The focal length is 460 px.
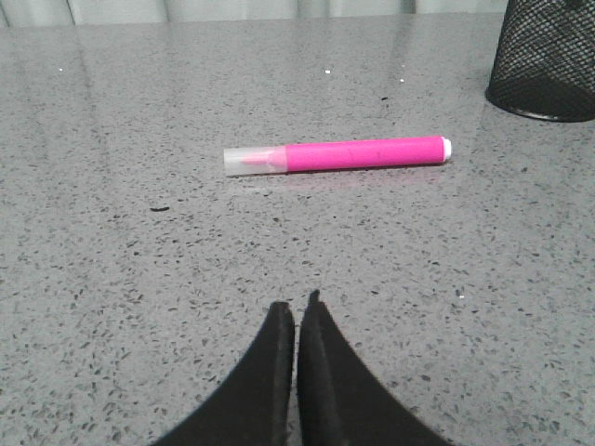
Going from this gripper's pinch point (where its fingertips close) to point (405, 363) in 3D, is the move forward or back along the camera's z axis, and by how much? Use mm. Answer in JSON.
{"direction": "forward", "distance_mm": 42}

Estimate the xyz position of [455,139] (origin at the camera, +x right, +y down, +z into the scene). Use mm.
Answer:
(102, -42, 298)

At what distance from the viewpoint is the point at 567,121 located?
31.2 centimetres

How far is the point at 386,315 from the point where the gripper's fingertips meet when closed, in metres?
0.07

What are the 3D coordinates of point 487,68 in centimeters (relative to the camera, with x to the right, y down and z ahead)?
(16.8, -12.1, 41.0)

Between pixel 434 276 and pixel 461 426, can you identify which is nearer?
pixel 461 426

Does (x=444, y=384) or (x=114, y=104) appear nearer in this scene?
(x=444, y=384)

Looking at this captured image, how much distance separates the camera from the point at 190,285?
191 mm

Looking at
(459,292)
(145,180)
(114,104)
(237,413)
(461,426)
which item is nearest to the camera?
(237,413)

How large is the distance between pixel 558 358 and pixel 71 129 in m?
0.31

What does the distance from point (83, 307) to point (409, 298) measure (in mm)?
129

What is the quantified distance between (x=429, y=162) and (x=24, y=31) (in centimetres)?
50.9

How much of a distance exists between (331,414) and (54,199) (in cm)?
22.5

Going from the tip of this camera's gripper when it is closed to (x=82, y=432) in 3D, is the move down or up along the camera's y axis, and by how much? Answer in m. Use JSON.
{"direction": "down", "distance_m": 0.036}

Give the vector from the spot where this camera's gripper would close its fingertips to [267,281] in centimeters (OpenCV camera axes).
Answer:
(-1.2, -0.1, 7.6)

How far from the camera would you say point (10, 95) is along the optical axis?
1.224ft

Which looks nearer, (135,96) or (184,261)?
(184,261)

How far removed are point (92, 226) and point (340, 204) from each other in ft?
0.41

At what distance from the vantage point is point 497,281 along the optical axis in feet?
0.62

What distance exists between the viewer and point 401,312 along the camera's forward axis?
0.582 feet

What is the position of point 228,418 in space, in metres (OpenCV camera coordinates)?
(-0.010, 0.031, 0.066)

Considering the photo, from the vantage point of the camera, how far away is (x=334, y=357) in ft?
0.28

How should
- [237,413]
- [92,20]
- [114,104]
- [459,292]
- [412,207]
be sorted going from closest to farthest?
[237,413] → [459,292] → [412,207] → [114,104] → [92,20]

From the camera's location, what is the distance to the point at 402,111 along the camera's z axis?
33.7 centimetres

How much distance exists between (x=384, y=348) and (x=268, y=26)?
0.47 m

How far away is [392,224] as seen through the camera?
0.735 ft

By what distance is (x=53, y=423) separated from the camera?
0.469 ft
